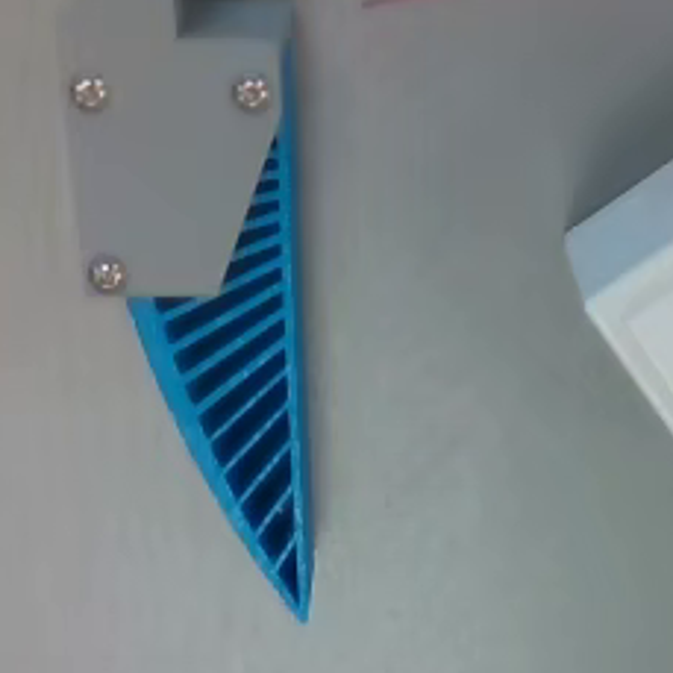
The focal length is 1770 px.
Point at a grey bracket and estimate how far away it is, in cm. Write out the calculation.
Location: (168, 63)
Edge pixels: (69, 114), (280, 114)
Apparent size = 280 - 69 = 211 px
Physical size ≈ 3.9 cm
Depth = focal length * physical size / apparent size = 1770 * 3.9 / 211 = 32.7 cm
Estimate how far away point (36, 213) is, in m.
0.378
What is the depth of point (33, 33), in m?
0.361
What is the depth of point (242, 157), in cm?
33.7
